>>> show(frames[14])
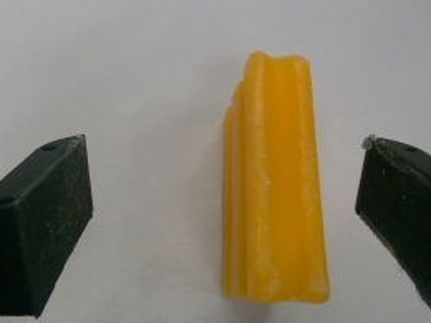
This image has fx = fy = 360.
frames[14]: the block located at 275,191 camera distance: 14.5 cm.
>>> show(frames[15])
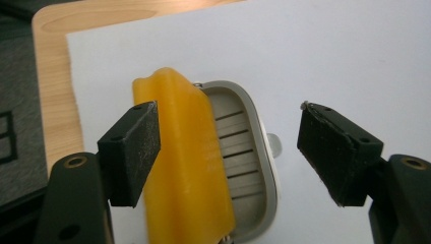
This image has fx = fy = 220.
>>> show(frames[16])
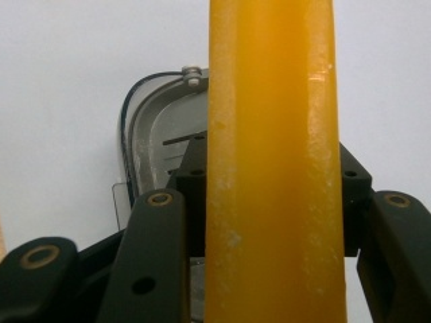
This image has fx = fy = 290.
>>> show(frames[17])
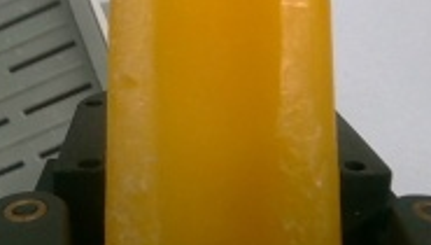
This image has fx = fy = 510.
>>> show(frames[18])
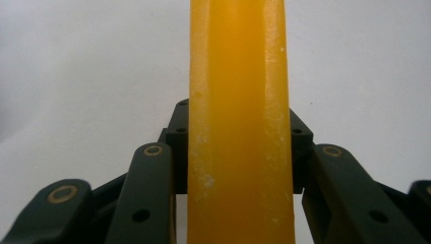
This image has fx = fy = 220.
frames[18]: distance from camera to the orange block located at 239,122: 7.3 cm.
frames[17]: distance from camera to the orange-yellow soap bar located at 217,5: 7.7 cm.
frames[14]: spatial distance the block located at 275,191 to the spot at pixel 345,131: 11.6 cm.
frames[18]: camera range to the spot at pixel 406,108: 19.6 cm.
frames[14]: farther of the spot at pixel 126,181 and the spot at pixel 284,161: The spot at pixel 126,181.
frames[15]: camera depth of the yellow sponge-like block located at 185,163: 12.4 cm.
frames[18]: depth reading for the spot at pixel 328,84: 18.4 cm.
